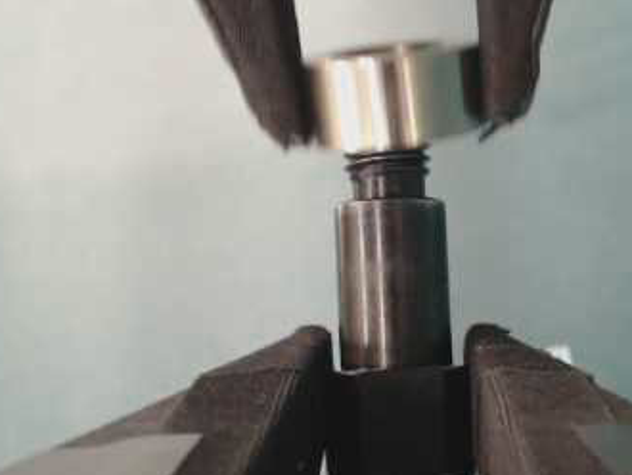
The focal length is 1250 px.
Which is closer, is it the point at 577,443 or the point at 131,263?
the point at 577,443

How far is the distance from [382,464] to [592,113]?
0.467ft

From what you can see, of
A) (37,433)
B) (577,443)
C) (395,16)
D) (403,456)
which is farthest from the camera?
(395,16)

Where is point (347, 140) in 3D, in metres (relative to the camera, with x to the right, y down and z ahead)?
(0.004, -0.012, 0.160)

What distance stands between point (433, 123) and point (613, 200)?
111 millimetres

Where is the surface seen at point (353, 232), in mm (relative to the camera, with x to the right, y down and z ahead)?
(5, -1, 159)

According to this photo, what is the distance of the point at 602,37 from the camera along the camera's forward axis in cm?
28.4

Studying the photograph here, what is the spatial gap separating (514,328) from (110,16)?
0.456 ft

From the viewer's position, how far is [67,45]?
320 millimetres

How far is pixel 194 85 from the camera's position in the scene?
0.995ft

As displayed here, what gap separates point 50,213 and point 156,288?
0.117 ft

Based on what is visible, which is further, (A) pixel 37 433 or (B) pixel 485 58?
(A) pixel 37 433

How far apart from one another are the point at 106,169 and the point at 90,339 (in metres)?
0.045

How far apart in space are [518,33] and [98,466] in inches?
3.24

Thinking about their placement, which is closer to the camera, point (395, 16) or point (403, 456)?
point (403, 456)

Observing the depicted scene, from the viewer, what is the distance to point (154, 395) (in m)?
0.258

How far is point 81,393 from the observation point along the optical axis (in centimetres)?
26.2

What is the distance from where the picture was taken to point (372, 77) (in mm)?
159

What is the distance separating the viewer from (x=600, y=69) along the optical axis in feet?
0.916

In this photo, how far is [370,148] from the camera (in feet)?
0.523

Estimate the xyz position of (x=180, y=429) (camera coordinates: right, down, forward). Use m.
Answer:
(-0.011, 0.016, 0.105)

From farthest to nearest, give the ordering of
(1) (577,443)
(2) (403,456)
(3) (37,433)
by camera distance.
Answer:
(3) (37,433) > (2) (403,456) > (1) (577,443)

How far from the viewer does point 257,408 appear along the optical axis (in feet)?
0.369
